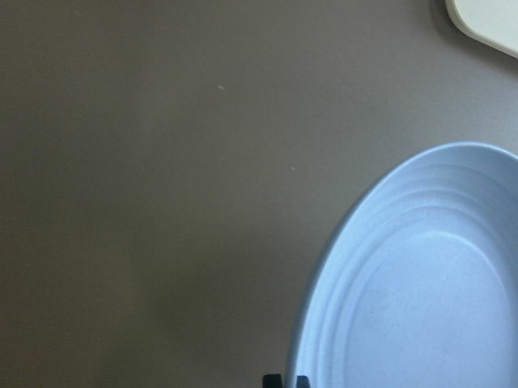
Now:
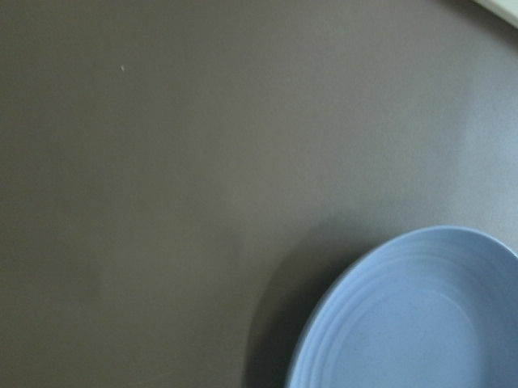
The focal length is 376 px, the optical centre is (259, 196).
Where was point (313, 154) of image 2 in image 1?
hidden
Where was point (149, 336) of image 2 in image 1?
hidden
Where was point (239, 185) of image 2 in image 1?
hidden
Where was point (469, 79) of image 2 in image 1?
out of view
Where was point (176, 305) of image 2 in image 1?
hidden
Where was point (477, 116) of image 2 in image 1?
out of view
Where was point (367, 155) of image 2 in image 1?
hidden
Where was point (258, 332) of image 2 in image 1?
hidden
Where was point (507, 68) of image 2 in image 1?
out of view
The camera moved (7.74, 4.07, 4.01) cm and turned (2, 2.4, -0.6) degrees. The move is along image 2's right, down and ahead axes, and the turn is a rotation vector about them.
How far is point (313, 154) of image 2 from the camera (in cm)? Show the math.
In image 1: hidden, so can't triangulate
Estimated depth: about 25.8 cm
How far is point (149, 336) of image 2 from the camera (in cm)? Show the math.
In image 1: hidden, so can't triangulate
Estimated depth: about 21.7 cm
